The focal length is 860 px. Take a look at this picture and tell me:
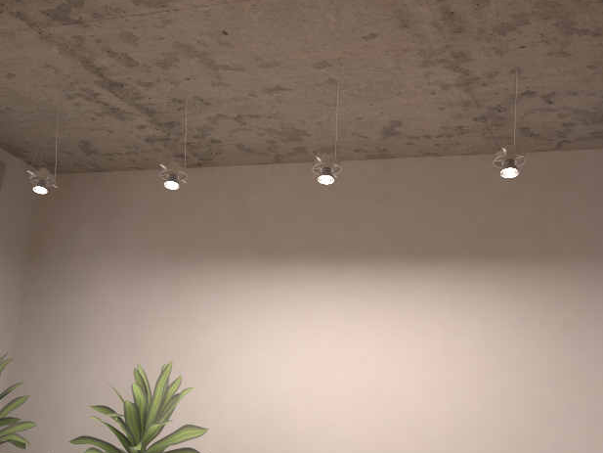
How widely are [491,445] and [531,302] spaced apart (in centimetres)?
73

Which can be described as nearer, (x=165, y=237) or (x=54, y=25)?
(x=54, y=25)

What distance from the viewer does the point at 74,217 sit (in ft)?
18.4

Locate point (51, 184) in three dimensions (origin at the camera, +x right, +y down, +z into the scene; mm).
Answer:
(-1340, -220, 4695)

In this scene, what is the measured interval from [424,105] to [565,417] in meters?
1.61

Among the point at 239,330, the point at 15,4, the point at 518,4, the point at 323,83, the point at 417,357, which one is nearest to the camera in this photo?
the point at 518,4

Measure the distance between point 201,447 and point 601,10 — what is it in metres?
2.98

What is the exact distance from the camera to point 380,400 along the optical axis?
437 cm

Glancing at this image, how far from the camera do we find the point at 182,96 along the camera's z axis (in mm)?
4414

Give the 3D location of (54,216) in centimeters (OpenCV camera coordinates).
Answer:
(-161, -6, 569)

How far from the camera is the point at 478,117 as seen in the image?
4204 mm

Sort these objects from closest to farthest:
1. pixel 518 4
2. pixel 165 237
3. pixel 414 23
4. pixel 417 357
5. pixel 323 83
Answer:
1. pixel 518 4
2. pixel 414 23
3. pixel 323 83
4. pixel 417 357
5. pixel 165 237

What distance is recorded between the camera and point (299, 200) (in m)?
4.97

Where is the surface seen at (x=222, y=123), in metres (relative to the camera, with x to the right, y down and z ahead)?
(-0.42, -0.54, 4.67)

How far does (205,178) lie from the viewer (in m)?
5.28

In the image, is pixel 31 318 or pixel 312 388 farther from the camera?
pixel 31 318

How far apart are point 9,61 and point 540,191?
2.70 metres

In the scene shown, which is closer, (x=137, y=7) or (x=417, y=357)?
(x=137, y=7)

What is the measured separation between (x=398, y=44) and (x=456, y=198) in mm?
1162

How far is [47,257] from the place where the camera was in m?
5.60

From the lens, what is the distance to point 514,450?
4.02m

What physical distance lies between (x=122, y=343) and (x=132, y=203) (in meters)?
0.90

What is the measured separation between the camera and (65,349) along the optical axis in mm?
5302
